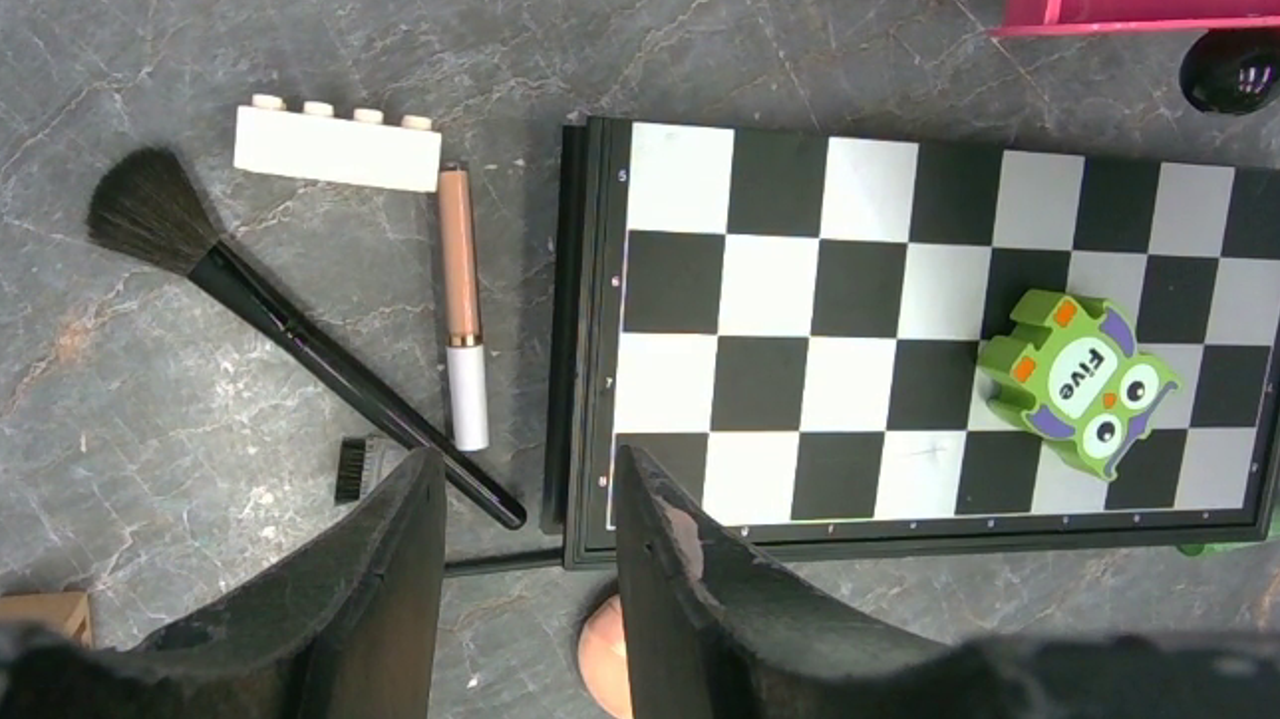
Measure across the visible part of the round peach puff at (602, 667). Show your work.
True size: about 4.4 cm
Opposite edges: (597, 608), (607, 711)
Size in pixels = sqrt((607 - 597)^2 + (711 - 608)^2) = 103 px
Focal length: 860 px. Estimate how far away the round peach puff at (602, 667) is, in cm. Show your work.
Distance from the camera = focal length * true size / size in pixels = 860 * 4.4 / 103 = 36.7 cm
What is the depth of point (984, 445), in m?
0.334
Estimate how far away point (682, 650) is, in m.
0.077
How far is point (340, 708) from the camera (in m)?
0.068
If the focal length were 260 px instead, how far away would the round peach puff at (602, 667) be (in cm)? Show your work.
Distance from the camera = focal length * true size / size in pixels = 260 * 4.4 / 103 = 11.1 cm
